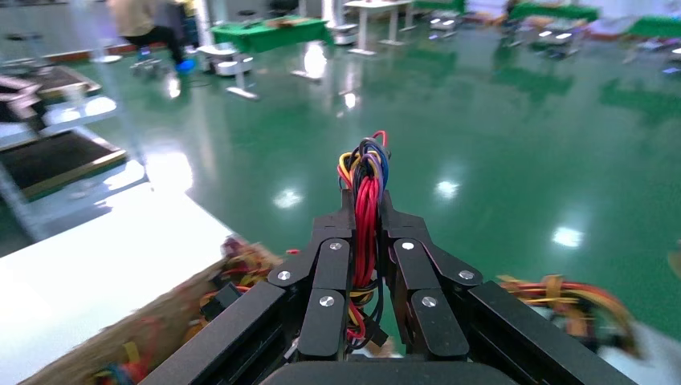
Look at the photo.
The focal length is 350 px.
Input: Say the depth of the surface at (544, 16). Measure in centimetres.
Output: Somewhere near 443.3 centimetres.
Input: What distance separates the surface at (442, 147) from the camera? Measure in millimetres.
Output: Approximately 2517 millimetres.
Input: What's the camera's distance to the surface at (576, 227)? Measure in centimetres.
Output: Around 182.4 centimetres.
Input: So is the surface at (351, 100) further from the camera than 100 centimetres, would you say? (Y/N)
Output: Y.
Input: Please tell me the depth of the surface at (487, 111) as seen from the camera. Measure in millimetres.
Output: Roughly 2947 millimetres from the viewpoint.
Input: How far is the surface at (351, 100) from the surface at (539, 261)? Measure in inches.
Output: I get 83.7 inches.
